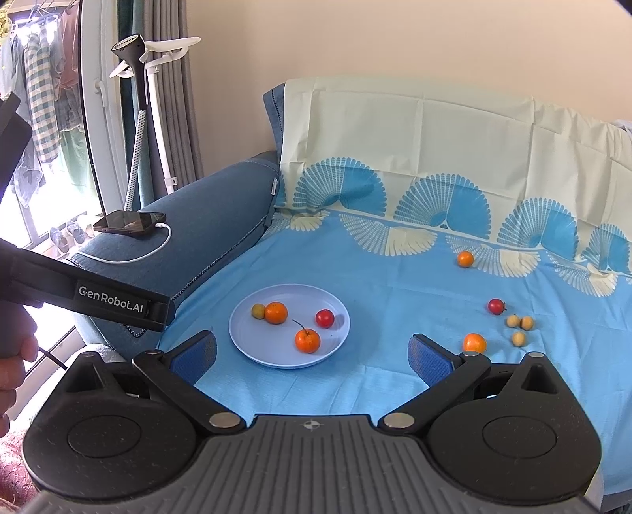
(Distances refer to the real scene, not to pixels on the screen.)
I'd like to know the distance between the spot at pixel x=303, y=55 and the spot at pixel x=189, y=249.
728 millimetres
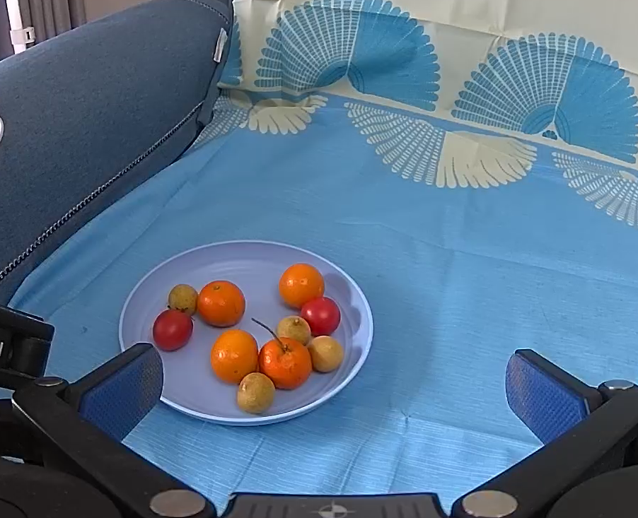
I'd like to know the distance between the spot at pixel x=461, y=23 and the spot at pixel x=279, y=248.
413 millimetres
